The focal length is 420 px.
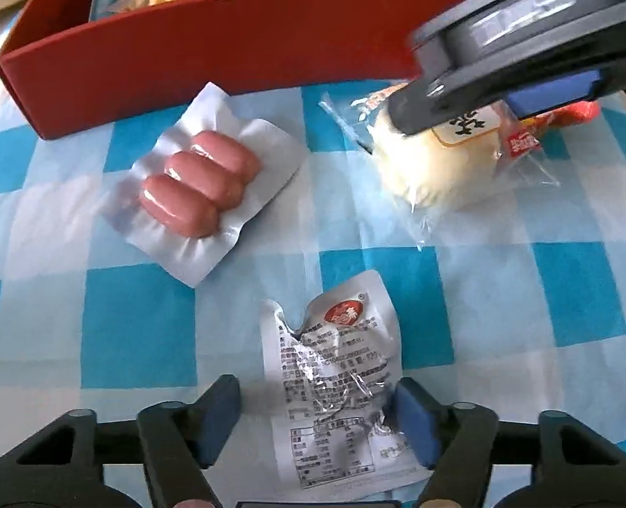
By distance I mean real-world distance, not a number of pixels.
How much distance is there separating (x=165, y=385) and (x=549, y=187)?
22.5 cm

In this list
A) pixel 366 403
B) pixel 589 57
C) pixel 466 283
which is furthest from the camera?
pixel 466 283

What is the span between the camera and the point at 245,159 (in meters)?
0.192

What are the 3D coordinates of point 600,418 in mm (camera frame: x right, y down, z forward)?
(143, 78, 159)

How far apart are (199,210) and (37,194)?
0.108 metres

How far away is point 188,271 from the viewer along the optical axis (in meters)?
0.175

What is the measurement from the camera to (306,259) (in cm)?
18.6

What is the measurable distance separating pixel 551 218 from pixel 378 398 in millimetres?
138

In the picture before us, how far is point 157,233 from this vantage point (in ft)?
0.588

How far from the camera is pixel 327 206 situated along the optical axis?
0.198 meters

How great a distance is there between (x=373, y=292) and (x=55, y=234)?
16.2 centimetres

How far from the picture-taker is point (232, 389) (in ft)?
0.449

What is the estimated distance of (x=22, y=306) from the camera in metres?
0.170

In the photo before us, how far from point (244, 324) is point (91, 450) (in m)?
0.103

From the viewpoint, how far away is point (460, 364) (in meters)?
0.169

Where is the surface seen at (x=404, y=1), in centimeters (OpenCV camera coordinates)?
(4.6, -13.2, 18.5)

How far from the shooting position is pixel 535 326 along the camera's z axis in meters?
0.178

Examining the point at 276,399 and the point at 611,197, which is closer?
the point at 276,399

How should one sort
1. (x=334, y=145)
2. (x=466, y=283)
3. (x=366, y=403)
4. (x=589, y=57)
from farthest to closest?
1. (x=334, y=145)
2. (x=466, y=283)
3. (x=366, y=403)
4. (x=589, y=57)

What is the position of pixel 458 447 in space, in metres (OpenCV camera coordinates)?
(0.031, 0.040, 0.077)

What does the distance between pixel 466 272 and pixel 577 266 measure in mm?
70

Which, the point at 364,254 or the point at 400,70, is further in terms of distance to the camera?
the point at 400,70

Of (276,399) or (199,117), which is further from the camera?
(199,117)
